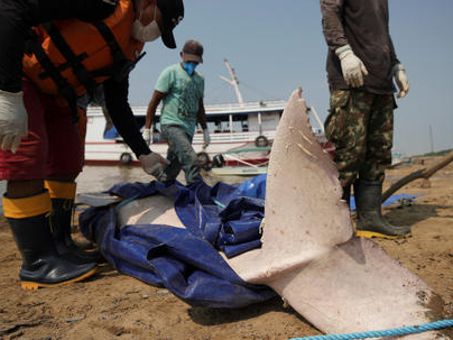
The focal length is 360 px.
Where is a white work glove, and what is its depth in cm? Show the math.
Pixel: (7, 120)
Edges: (7, 149), (8, 92)
Size in pixels = sqrt((8 - 7)^2 + (149 - 92)^2) = 57 px
True size: about 20.0 cm
Depth = focal length * true size / size in pixels = 360 * 20.0 / 57 = 126.3 cm
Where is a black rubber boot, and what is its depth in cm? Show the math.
Pixel: (44, 256)
Edges: (9, 218), (67, 283)
Size in pixels = sqrt((67 - 9)^2 + (283 - 218)^2) = 87 px
True size: about 32.8 cm
Depth = focal length * true size / size in pixels = 360 * 32.8 / 87 = 135.7 cm
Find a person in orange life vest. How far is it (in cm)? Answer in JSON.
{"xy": [47, 86], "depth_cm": 145.4}
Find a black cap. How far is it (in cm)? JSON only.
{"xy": [166, 7], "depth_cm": 154.0}
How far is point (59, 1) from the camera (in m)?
1.267
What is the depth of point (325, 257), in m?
0.968
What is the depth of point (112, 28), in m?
1.399
